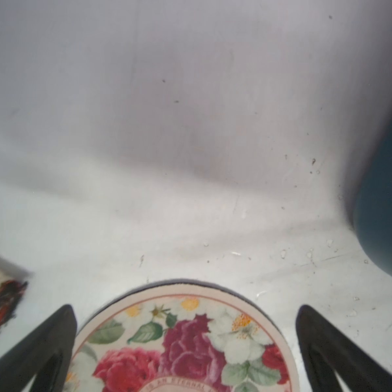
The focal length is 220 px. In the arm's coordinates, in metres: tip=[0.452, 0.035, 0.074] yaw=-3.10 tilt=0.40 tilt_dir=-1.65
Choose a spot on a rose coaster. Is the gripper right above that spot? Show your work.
Rose coaster: at (185, 346)
Going straight down, the gripper lands at: (186, 267)
Offset right in the image ≈ -0.001 m
Offset up in the image ≈ -0.053 m
Image right, in the arm's axes = (cos(yaw), sin(yaw)) = (cos(-3.10), sin(-3.10)) = (-0.999, -0.042)
Image up, in the arm's axes = (-sin(yaw), cos(yaw)) = (0.042, -0.999)
Move = offset right · image right + offset up · image up = -0.001 · (-0.999, -0.042) + (-0.053) · (0.042, -0.999) = (-0.001, 0.053) m
New position = tip + move = (0.452, 0.035) + (-0.001, 0.053) = (0.451, 0.088) m
Distance to move = √((-0.001)² + 0.053²) = 0.053 m
Lined up (within 0.02 m)? 0.053 ≥ 0.02, so no
